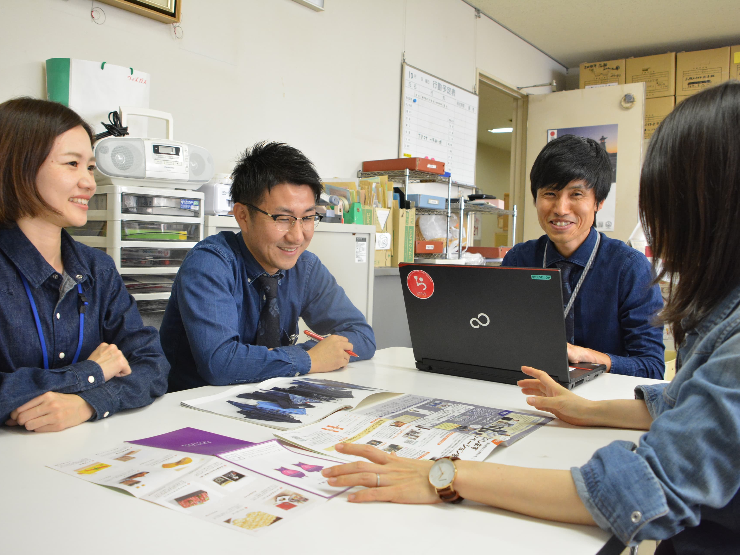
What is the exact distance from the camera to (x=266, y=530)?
0.61 m

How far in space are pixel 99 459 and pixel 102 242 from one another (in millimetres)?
1266

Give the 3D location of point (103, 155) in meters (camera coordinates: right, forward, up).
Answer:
(-0.86, 1.84, 0.40)

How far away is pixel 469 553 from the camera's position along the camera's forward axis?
590 mm

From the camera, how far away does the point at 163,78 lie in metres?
2.45

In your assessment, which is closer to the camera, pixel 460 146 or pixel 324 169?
pixel 324 169

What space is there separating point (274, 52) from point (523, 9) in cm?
261

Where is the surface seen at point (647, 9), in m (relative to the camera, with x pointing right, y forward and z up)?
(2.20, 4.58, 2.12)

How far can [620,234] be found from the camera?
534 centimetres

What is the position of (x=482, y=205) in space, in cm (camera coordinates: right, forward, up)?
(82, 419, 53)

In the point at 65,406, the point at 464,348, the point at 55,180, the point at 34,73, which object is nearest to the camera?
the point at 65,406

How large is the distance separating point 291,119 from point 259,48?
39cm

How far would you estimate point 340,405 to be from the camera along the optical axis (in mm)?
1061

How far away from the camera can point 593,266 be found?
5.78ft

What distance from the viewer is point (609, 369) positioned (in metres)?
1.53

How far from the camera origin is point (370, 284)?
108 inches

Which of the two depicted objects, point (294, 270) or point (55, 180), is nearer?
point (55, 180)

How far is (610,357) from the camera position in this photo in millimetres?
1543

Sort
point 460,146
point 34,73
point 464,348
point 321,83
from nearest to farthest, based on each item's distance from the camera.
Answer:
point 464,348
point 34,73
point 321,83
point 460,146

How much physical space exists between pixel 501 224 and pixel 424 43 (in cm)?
309

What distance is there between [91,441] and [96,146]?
4.11ft

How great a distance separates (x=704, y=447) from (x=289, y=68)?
2.86 metres

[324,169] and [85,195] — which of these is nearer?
[85,195]
